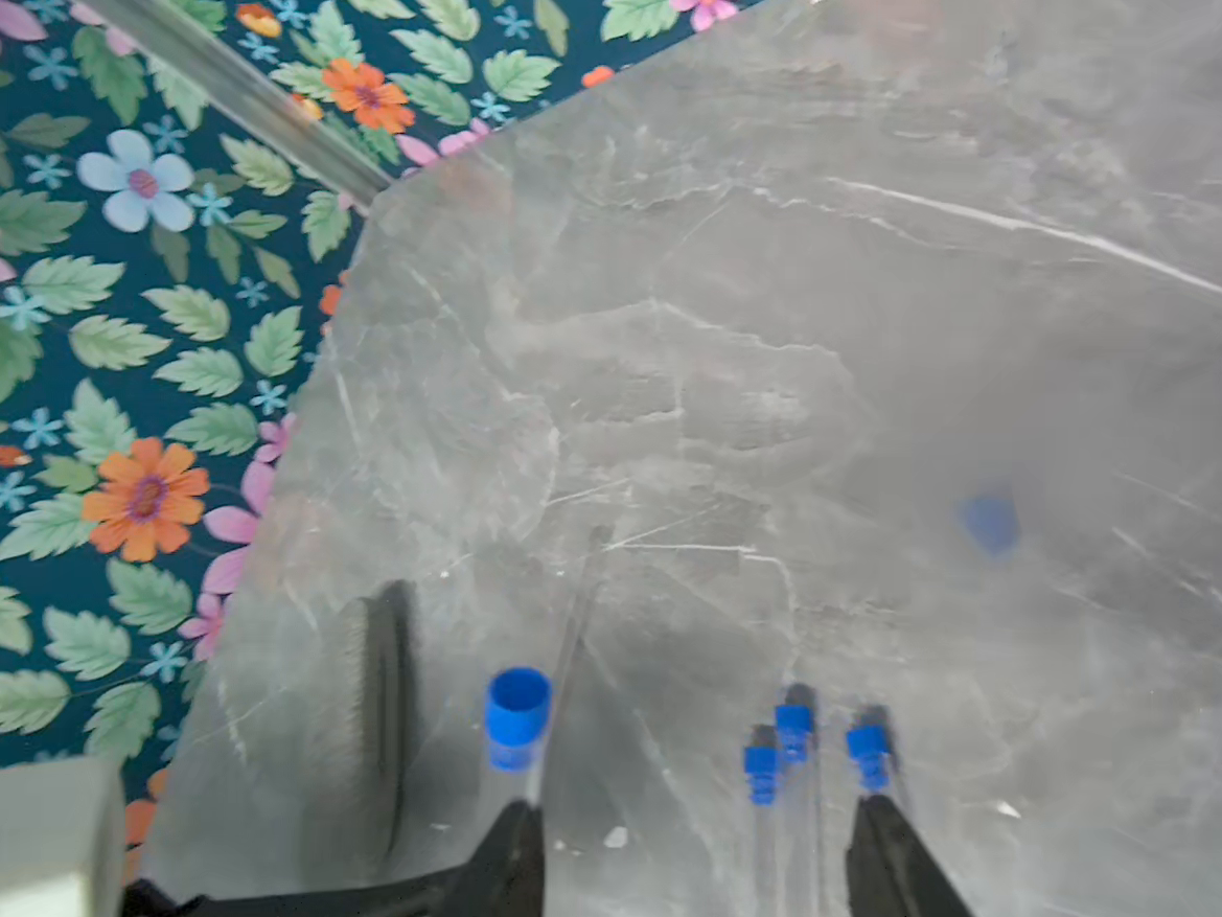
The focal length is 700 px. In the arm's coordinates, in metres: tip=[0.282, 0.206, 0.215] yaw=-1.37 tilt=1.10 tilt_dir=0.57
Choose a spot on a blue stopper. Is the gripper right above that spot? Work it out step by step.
Blue stopper: pixel (989, 514)
Going straight down, the gripper lands at: (1022, 858)
Offset right in the picture: about 0.013 m, ignoring height (the point only appears left of the landing spot because of the viewpoint)
Offset up in the picture: about 0.116 m
Picture right, in the arm's axes = (cos(yaw), sin(yaw)) = (cos(-1.37), sin(-1.37)) = (0.199, -0.980)
Picture up, in the arm's axes = (-sin(yaw), cos(yaw)) = (0.980, 0.199)
Move = offset right * picture right + offset up * picture up = 0.013 * (0.199, -0.980) + 0.116 * (0.980, 0.199) = (0.116, 0.010) m
Target = tip + move = (0.282, 0.206) + (0.116, 0.010) = (0.398, 0.216) m
Distance to move = sqrt(0.116^2 + 0.010^2) = 0.116 m
Lined up (within 0.02 m)? 0.116 >= 0.02, so no
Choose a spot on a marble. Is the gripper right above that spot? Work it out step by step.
Marble: pixel (919, 249)
Going straight down, the gripper lands at: (1022, 858)
Offset right in the picture: about 0.008 m, ignoring height (the point only appears left of the landing spot because of the viewpoint)
Offset up in the picture: about 0.253 m
Picture right, in the arm's axes = (cos(yaw), sin(yaw)) = (cos(-1.37), sin(-1.37)) = (0.199, -0.980)
Picture up, in the arm's axes = (-sin(yaw), cos(yaw)) = (0.980, 0.199)
Move = offset right * picture right + offset up * picture up = 0.008 * (0.199, -0.980) + 0.253 * (0.980, 0.199) = (0.250, 0.043) m
Target = tip + move = (0.282, 0.206) + (0.250, 0.043) = (0.532, 0.249) m
Distance to move = sqrt(0.250^2 + 0.043^2) = 0.254 m
Lined up (within 0.02 m)? 0.254 >= 0.02, so no
